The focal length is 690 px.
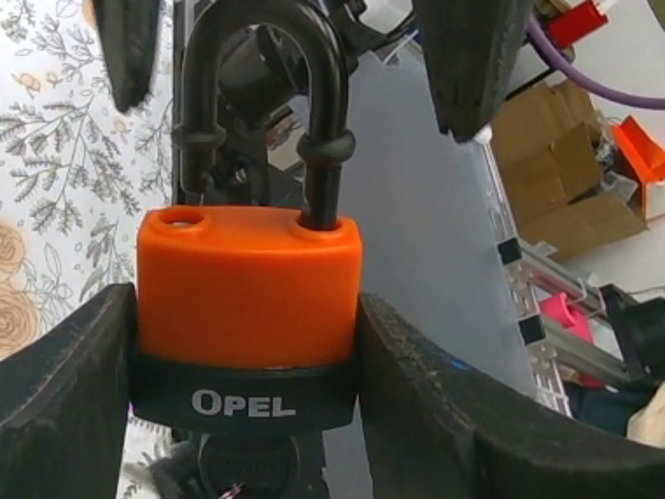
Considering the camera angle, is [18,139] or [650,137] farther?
[650,137]

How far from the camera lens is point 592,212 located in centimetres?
217.3

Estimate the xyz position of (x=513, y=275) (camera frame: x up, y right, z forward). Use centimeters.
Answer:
(-3.1, 22.2, 88.4)

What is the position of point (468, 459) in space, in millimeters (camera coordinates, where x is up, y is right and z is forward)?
(-20, 13, 69)

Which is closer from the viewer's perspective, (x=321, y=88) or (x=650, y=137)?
(x=321, y=88)

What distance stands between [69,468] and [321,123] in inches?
2.68

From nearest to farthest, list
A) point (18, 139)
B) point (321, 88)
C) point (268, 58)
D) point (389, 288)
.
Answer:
point (321, 88)
point (18, 139)
point (268, 58)
point (389, 288)

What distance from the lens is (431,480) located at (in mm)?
82

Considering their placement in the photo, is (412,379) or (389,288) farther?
(389,288)

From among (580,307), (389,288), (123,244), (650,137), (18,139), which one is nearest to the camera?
(18,139)

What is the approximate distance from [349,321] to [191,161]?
0.043m

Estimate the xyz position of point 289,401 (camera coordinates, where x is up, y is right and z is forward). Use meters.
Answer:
(-0.029, -0.009, 0.134)

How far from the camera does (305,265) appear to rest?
0.123 m

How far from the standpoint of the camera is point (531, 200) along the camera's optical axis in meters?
2.256

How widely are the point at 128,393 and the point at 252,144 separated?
444 mm

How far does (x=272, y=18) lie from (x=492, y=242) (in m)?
0.804

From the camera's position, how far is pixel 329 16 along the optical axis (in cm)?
46.4

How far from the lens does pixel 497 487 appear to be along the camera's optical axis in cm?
6.1

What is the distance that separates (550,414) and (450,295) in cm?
66.1

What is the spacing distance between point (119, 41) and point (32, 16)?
388 mm

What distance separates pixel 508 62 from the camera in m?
0.127

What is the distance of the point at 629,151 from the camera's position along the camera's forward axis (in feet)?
7.425

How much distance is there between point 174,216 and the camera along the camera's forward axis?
130 millimetres
